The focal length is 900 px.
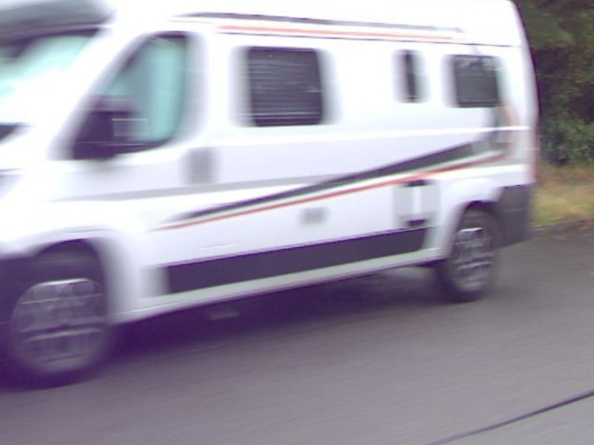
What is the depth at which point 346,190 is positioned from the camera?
6782 mm

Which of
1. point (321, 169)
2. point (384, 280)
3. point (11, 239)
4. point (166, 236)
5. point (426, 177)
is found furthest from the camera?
point (384, 280)

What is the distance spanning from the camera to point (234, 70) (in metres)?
5.89

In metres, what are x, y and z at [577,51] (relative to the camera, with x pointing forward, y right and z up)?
(25.73, 7.14, 4.38)

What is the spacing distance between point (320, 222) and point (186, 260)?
1217 mm

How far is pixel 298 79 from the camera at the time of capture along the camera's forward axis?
6.38m

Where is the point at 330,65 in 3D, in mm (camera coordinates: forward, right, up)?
(6609, 227, 1076)

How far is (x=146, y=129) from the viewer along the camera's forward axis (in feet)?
17.7

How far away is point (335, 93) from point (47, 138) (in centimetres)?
249

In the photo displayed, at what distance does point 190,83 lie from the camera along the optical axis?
5.54m

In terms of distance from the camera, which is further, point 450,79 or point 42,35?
point 450,79

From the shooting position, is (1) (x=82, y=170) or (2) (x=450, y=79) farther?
(2) (x=450, y=79)

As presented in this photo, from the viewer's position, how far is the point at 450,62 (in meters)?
7.62

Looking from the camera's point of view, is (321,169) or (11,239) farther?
(321,169)

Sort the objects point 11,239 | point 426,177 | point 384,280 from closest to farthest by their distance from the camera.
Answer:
point 11,239 < point 426,177 < point 384,280

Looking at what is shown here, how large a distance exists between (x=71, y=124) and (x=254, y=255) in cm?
158

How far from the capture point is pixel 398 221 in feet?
23.3

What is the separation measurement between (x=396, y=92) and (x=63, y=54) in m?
2.90

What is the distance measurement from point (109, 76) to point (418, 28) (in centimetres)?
299

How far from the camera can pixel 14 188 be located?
185 inches

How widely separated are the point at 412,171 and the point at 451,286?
1123 mm

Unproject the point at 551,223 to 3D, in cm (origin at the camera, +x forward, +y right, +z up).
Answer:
(1326, 325, 4)

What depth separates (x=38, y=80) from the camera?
514 cm
